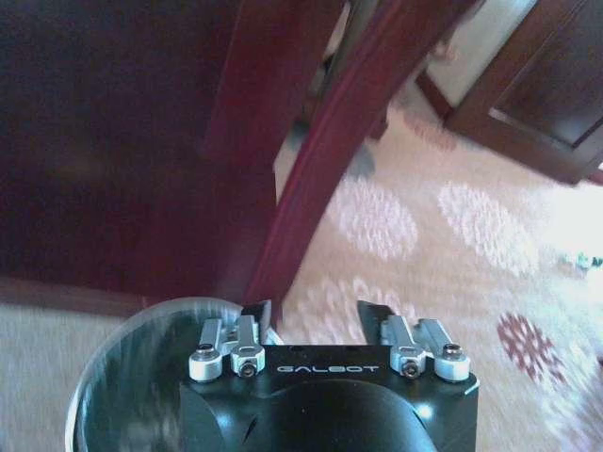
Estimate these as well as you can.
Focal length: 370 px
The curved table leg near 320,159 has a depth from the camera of 0.493m.
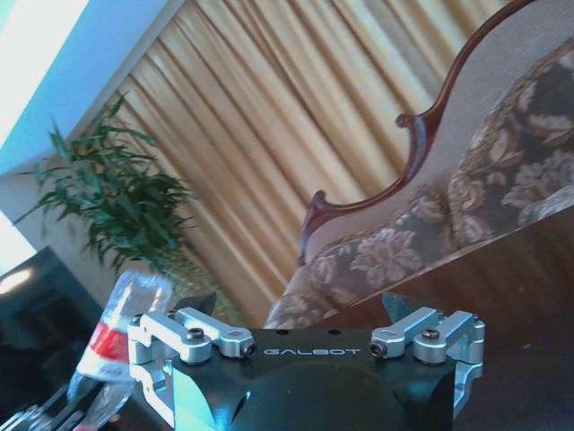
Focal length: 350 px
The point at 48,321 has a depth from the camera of 2.142m.
